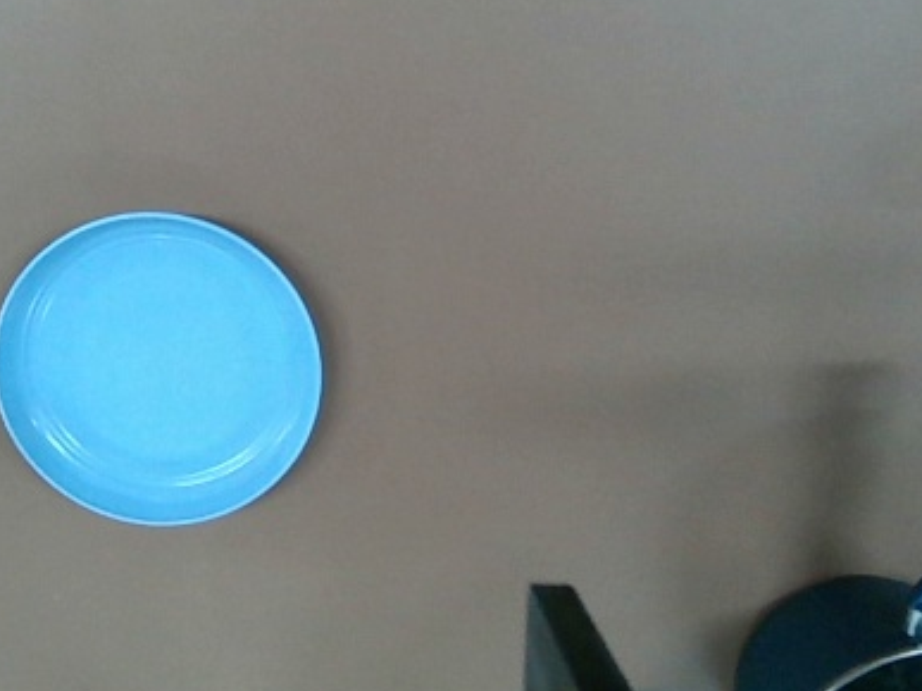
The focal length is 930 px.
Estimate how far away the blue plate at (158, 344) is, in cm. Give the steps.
True size: about 19.8 cm
Opposite edges: (157, 213), (157, 523)
Apparent size = 523 - 213 = 310 px
Depth = focal length * true size / apparent size = 930 * 19.8 / 310 = 59.4 cm
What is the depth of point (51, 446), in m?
0.58
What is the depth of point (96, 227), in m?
0.54
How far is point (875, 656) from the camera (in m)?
0.53
